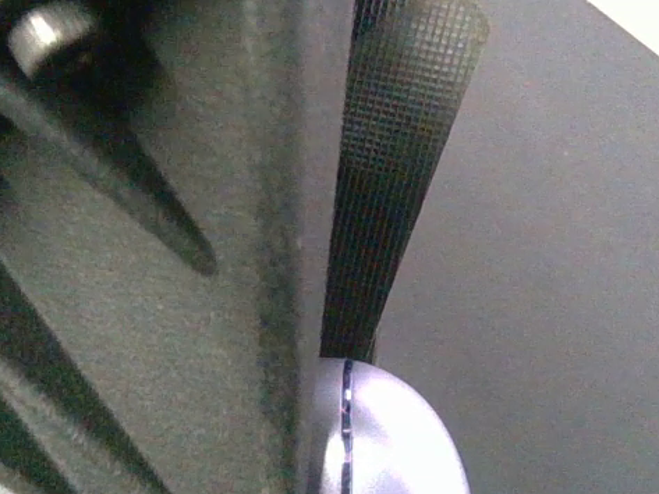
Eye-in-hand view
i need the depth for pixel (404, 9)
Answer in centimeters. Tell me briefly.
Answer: About 8.9 cm from the camera.
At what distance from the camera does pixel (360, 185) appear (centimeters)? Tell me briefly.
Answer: That's 9.7 cm.
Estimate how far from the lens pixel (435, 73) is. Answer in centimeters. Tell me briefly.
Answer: Looks like 9.2 cm.
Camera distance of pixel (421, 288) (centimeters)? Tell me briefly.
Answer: Around 39.9 cm.
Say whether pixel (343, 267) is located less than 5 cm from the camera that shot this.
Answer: no
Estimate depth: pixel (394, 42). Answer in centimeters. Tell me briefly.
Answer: Somewhere near 9.1 cm.
